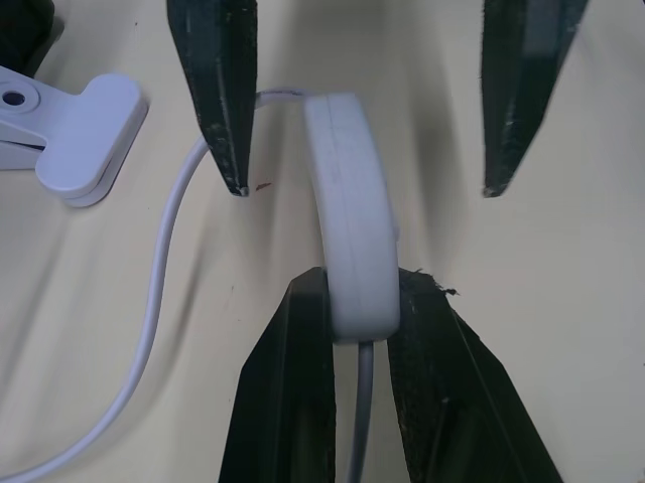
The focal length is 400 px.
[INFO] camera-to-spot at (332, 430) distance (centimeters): 6
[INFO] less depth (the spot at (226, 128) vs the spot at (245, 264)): spot at (226, 128)
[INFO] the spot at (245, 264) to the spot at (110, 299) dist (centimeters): 6
